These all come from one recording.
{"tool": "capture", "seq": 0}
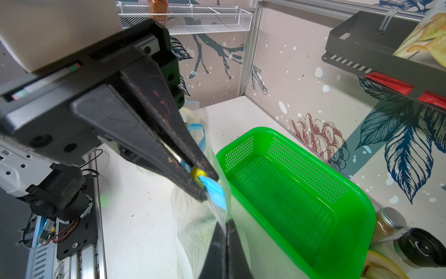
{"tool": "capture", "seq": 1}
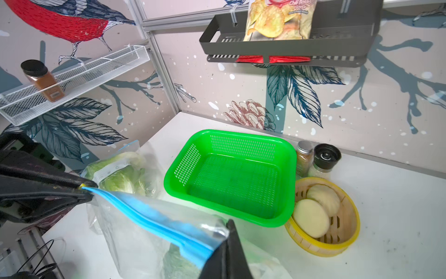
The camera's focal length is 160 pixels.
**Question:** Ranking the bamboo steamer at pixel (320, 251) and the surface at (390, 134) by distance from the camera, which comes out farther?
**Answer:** The surface at (390, 134)

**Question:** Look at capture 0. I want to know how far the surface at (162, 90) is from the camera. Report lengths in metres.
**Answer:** Roughly 0.090 m

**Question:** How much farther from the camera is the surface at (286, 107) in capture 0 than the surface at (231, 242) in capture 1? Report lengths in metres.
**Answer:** 0.661 m

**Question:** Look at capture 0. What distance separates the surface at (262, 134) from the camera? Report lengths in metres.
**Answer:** Roughly 0.553 m

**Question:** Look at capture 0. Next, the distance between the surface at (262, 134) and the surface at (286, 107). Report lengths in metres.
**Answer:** Roughly 0.267 m

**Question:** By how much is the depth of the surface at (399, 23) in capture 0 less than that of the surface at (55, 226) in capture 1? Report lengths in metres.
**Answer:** 0.203 m

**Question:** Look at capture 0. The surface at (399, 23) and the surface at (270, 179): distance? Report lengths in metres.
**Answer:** Roughly 0.467 m

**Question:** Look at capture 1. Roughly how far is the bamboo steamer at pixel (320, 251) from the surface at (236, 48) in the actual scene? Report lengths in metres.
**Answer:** Roughly 0.491 m

